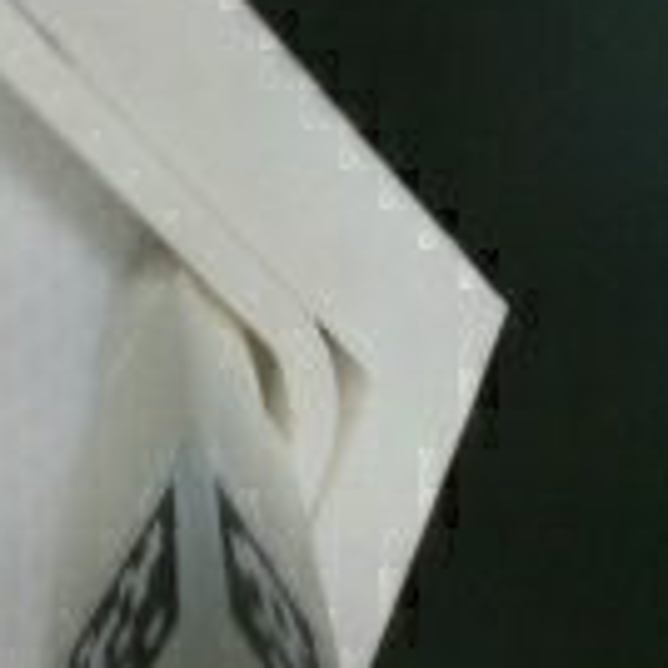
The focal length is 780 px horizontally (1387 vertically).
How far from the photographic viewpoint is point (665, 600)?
8.52 inches

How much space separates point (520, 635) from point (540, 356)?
0.04m

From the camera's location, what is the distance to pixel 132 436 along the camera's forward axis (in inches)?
4.33

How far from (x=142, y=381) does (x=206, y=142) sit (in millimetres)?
30

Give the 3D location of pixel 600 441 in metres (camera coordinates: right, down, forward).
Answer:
(0.066, 0.015, 0.203)

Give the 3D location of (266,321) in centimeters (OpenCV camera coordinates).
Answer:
(-1.3, -0.1, 14.8)

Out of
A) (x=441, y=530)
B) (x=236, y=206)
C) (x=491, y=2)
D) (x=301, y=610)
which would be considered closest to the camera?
(x=301, y=610)

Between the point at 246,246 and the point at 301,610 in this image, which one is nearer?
the point at 301,610

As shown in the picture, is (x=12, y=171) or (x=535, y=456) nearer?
(x=12, y=171)

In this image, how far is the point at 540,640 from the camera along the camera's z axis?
8.25 inches

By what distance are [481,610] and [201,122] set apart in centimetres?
10.7

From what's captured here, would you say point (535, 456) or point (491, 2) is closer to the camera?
point (491, 2)

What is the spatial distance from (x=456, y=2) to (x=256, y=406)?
70 mm

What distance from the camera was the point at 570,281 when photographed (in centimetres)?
19.2

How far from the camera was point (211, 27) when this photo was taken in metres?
0.14

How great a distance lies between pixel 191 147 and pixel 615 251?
0.351 feet

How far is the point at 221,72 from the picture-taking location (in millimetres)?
139

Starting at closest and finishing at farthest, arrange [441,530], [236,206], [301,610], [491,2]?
[301,610] < [236,206] < [491,2] < [441,530]

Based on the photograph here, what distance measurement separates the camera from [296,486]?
0.457 ft

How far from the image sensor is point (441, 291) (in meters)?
0.16

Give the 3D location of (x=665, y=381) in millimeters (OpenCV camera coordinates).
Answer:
(82, 7, 204)

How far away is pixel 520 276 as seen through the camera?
18.9cm

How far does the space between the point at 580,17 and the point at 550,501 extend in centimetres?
6.7
